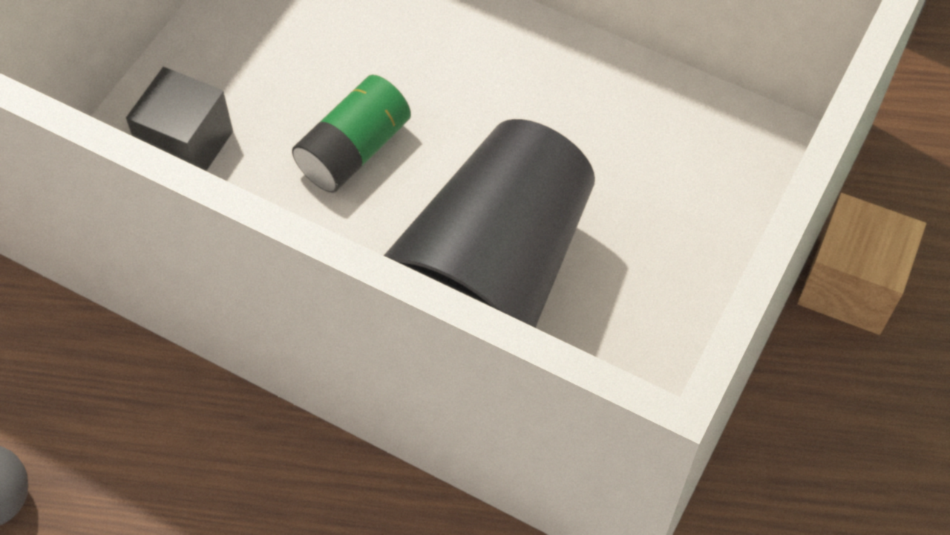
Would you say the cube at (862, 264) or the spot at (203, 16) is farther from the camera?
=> the spot at (203, 16)
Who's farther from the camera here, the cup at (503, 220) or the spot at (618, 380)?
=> the cup at (503, 220)
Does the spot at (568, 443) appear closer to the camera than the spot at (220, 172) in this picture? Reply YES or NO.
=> YES
